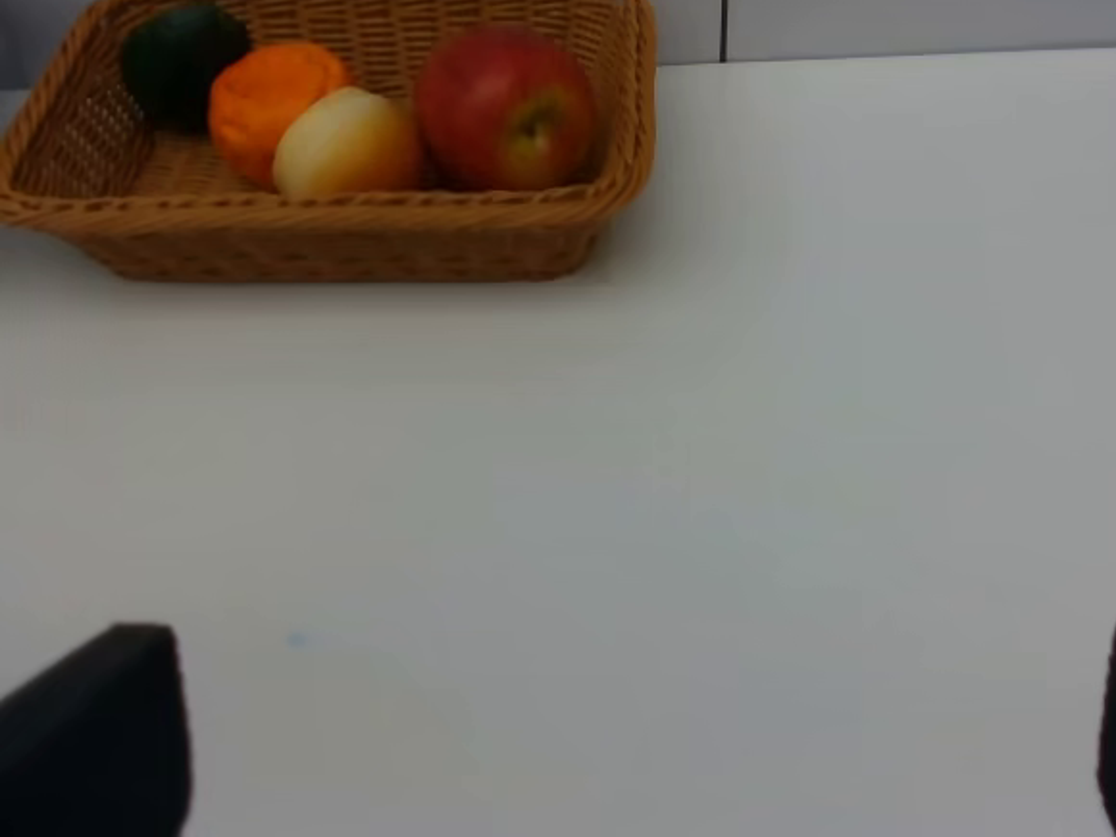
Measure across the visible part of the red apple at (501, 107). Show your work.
Real size: about 8.4 cm
Edges: (416, 107), (595, 107)
Size in the image = 595 - 416 = 179 px
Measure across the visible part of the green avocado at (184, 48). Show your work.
Real size: about 7.0 cm
Edges: (146, 118), (211, 2)
Size in the image = sqrt((211 - 146)^2 + (118 - 2)^2) = 133 px
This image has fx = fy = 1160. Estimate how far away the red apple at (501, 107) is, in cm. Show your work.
Depth = focal length * real size / size in the image = 1160 * 8.4 / 179 = 54.4 cm
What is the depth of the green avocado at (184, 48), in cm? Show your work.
Depth = focal length * real size / size in the image = 1160 * 7.0 / 133 = 61.1 cm
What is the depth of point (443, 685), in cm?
41.6
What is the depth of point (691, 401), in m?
0.505
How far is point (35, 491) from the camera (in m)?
0.485
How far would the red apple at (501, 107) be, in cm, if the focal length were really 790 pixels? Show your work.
Depth = focal length * real size / size in the image = 790 * 8.4 / 179 = 37.1 cm
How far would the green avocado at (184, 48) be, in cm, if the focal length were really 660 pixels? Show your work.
Depth = focal length * real size / size in the image = 660 * 7.0 / 133 = 34.7 cm
